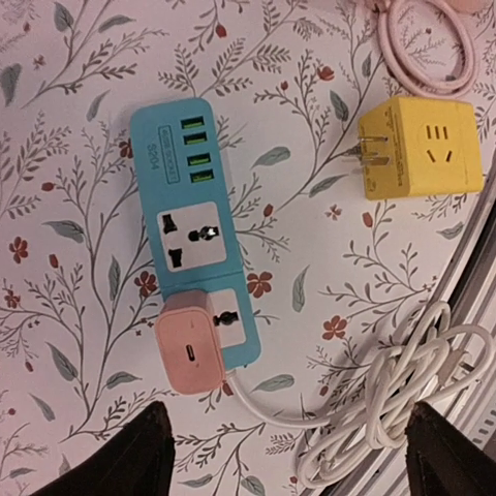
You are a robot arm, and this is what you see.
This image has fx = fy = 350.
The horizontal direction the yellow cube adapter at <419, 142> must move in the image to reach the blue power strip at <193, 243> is left.
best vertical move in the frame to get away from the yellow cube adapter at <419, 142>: down
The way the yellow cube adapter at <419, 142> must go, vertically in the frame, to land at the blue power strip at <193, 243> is down.
